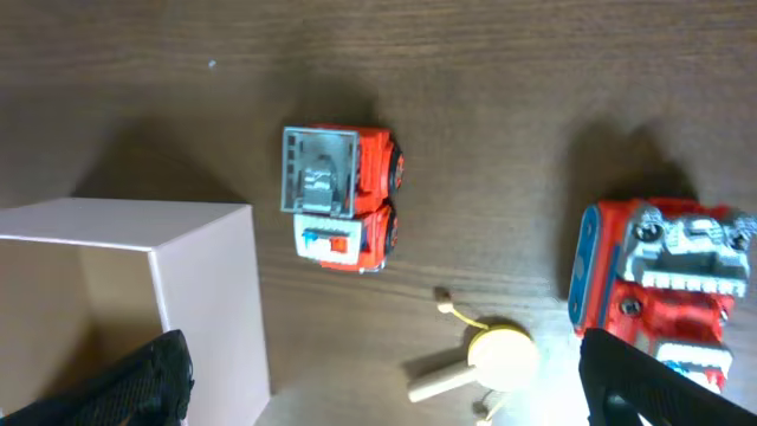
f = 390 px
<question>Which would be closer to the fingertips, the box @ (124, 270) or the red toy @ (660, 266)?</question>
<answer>the red toy</answer>
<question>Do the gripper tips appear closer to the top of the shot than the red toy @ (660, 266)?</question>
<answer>no</answer>
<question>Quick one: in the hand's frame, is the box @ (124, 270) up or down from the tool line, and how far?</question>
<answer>down by 4.8 inches</answer>
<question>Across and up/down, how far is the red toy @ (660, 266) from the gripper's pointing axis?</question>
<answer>right by 5.8 inches, down by 1.4 inches</answer>
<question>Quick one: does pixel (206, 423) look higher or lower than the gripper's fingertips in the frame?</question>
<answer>lower</answer>
